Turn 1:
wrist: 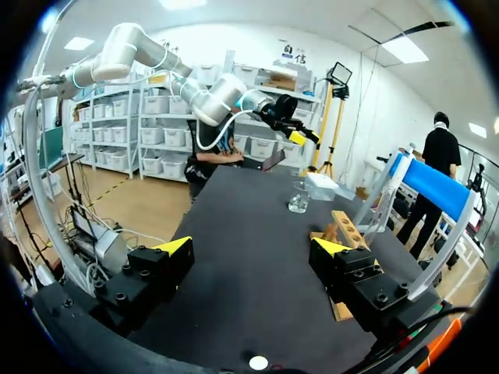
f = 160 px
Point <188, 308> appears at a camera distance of 17.9 centimeters.
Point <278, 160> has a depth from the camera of 125.4 centimeters.
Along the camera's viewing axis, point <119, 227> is 113.4 centimeters out.
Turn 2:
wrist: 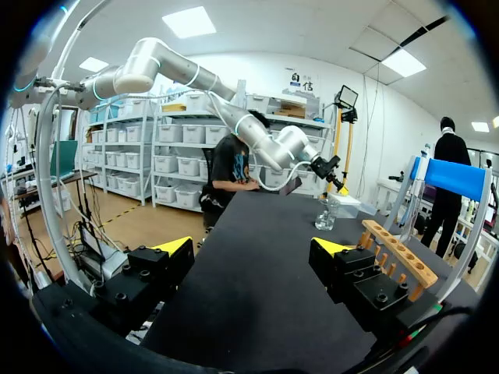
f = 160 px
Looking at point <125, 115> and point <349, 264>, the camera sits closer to point <349, 264>.
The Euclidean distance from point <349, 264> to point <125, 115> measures 308.5 centimeters.
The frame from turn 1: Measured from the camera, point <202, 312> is 17.9 centimeters away.
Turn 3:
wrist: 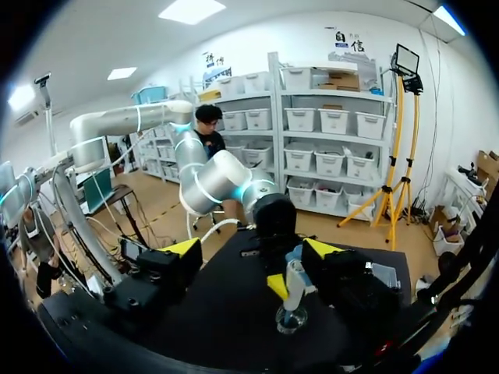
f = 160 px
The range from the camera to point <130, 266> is 91.5 centimeters.
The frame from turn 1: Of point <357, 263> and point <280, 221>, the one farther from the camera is point <280, 221>.
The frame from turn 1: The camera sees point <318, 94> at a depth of 204.2 centimeters.
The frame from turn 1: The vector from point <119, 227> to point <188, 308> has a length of 152.1 centimeters.
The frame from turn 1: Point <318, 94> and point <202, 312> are 260.0 centimeters apart.
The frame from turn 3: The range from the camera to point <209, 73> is 218.7 centimeters.
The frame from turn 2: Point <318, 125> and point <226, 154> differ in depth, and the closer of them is point <226, 154>.
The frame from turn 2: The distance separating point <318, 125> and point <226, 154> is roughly 121.3 centimeters.
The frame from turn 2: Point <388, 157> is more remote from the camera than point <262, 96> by 46.0 centimeters.
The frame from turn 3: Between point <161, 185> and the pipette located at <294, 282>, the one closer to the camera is the pipette located at <294, 282>.
